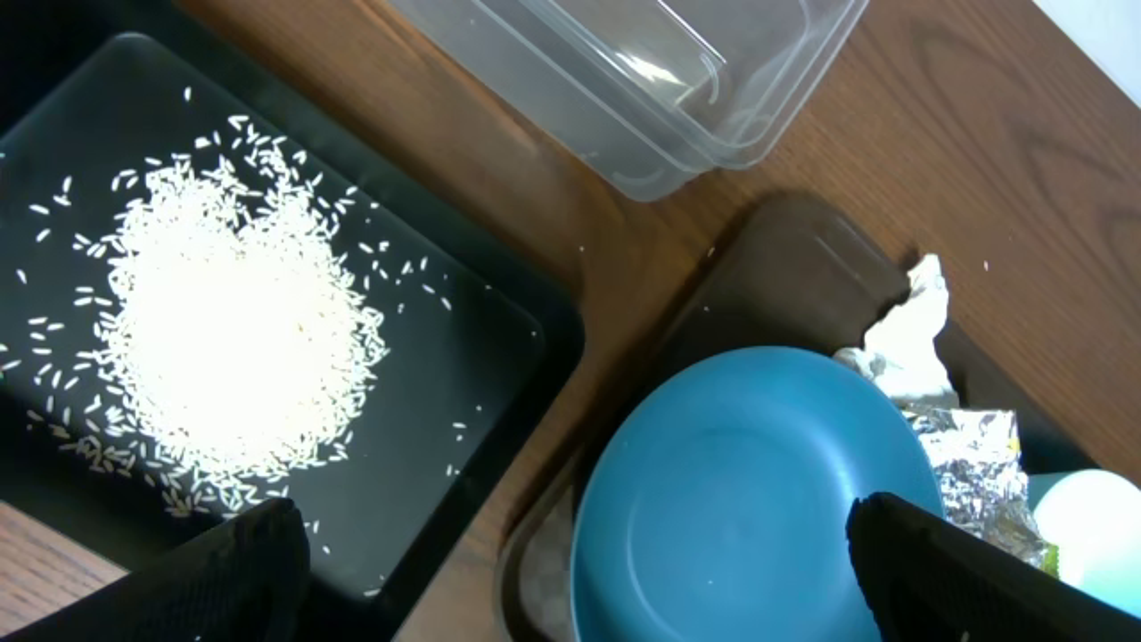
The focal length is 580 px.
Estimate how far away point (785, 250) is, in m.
0.342
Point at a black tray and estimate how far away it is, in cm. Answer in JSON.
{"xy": [482, 373], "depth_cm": 28.9}
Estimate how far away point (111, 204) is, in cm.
25.4
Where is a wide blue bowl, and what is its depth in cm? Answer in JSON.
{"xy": [749, 482], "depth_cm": 31.8}
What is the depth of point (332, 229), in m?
0.277
